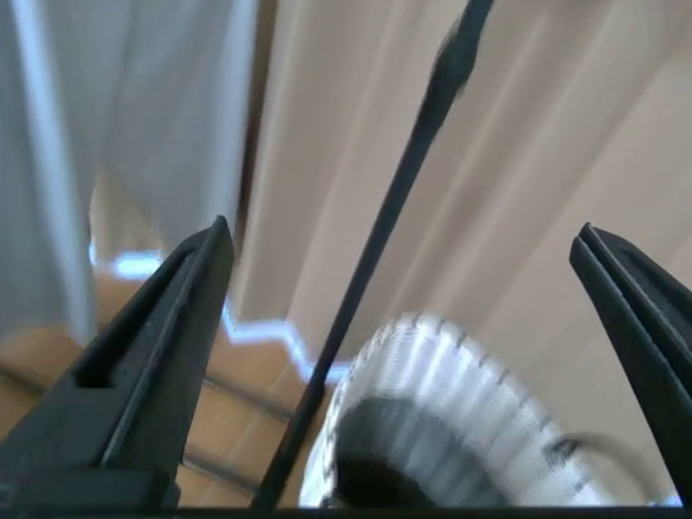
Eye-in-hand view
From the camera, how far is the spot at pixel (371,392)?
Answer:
662mm
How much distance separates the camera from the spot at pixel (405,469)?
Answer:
731mm
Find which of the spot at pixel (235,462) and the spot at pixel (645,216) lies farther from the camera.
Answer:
The spot at pixel (235,462)
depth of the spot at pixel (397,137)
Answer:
707mm
